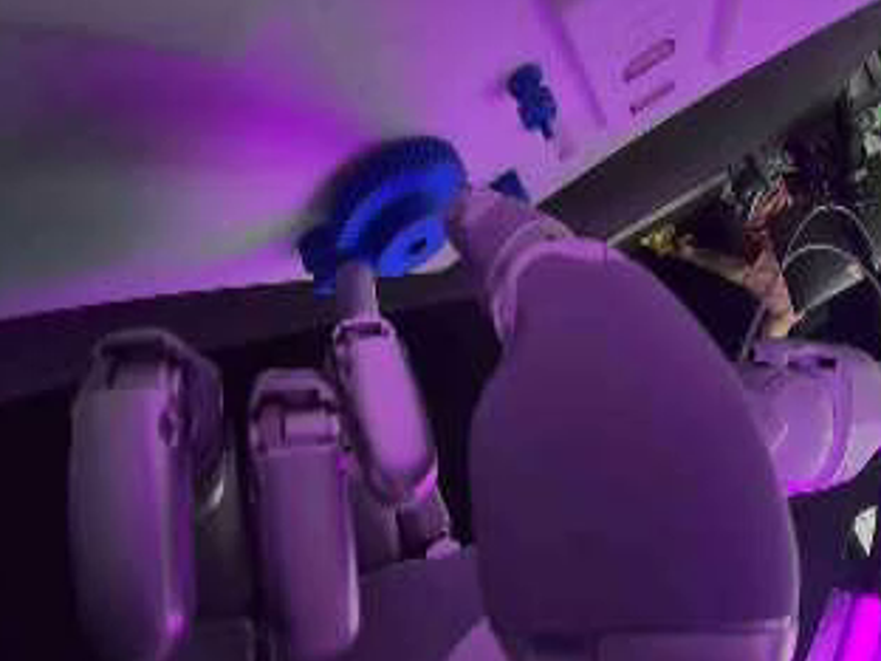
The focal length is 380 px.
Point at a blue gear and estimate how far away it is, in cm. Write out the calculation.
Location: (388, 207)
Opposite edges: (309, 267), (462, 165)
Apparent span = sqrt((462 - 309)^2 + (267 - 165)^2) = 184 px
True span ≈ 7.3 cm
Depth = focal length * true span / apparent span = 380 * 7.3 / 184 = 15.1 cm
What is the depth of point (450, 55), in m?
0.100
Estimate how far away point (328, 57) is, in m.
0.081
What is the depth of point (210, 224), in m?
0.114
